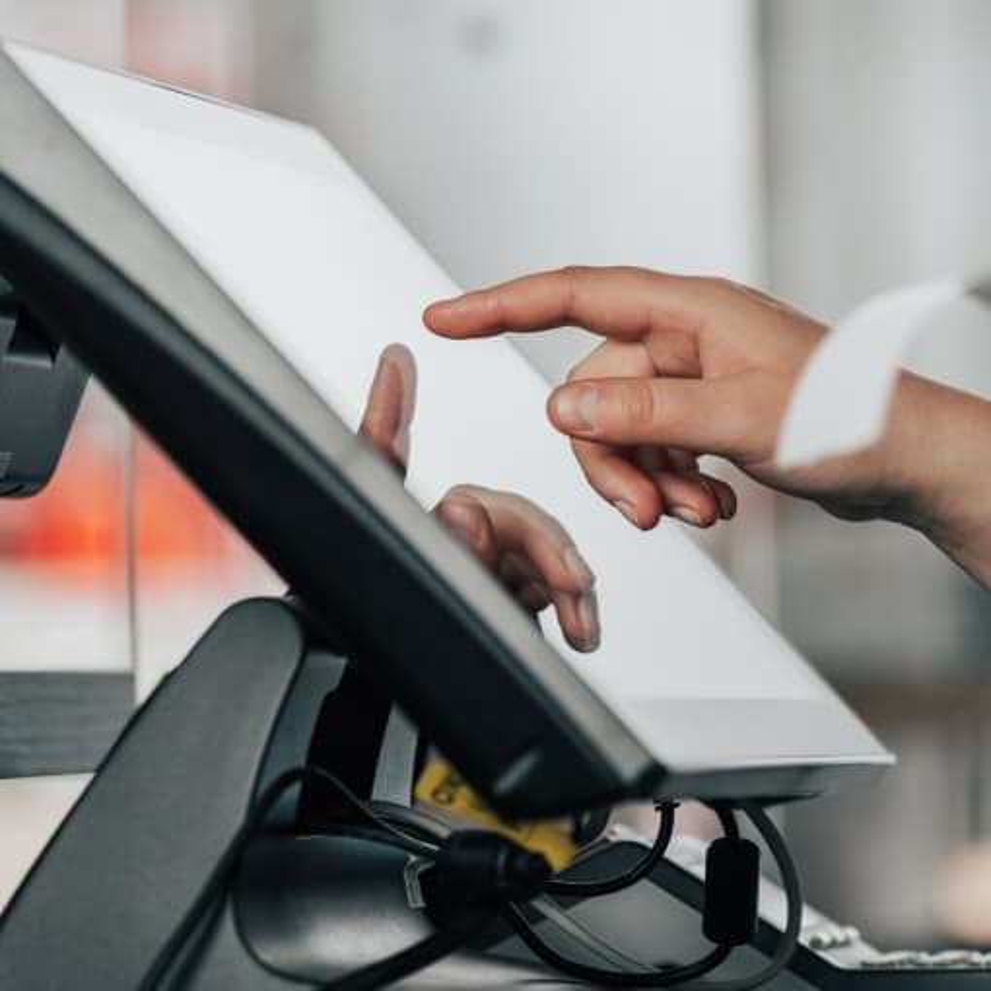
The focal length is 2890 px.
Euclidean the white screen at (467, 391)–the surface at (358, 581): 7.4 inches
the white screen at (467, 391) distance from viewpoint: 36.0 inches
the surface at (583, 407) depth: 34.0 inches
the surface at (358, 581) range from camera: 29.1 inches
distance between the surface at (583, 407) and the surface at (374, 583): 5.8 inches
